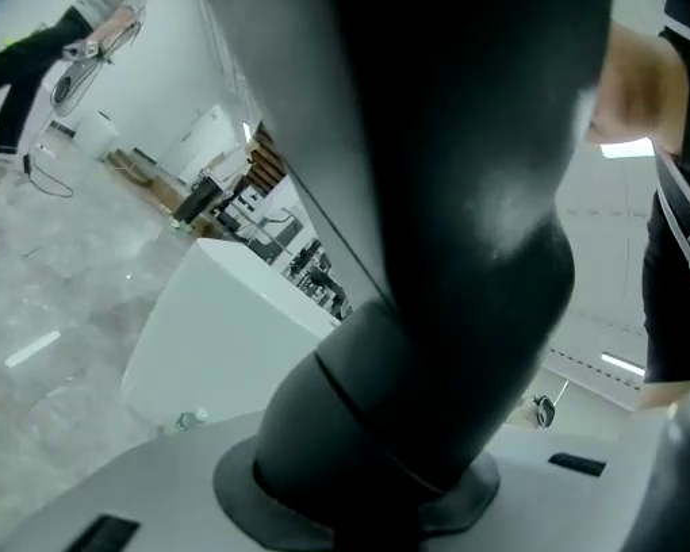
dist pixel (213, 342) to the white counter @ (219, 322) (m) ... 0.06
the white counter @ (219, 322) compared to pixel (284, 260), nearer ... white counter @ (219, 322)
estimated depth of pixel (232, 314) (m) ... 0.49
pixel (267, 202) depth (m) ... 3.65
